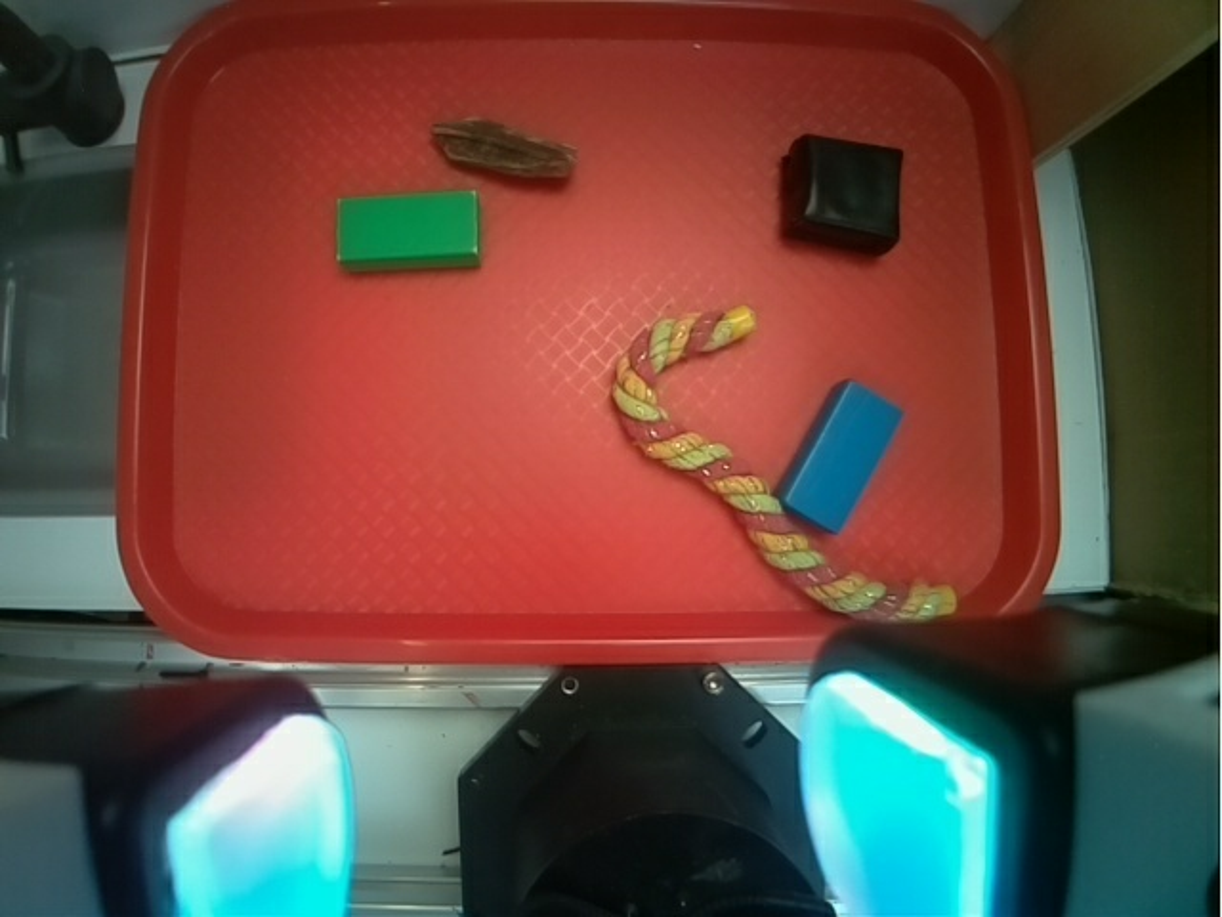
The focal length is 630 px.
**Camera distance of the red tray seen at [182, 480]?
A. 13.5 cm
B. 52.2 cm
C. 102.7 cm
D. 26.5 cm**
D

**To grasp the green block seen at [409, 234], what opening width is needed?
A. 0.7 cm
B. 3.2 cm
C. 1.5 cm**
B

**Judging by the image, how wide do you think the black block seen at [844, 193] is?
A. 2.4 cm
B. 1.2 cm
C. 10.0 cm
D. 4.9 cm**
D

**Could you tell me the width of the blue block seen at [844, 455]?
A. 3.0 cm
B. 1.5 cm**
A

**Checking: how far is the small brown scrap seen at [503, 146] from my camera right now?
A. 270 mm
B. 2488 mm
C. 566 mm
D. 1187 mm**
A

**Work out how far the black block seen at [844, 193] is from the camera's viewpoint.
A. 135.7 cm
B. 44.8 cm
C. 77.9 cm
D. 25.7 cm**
D

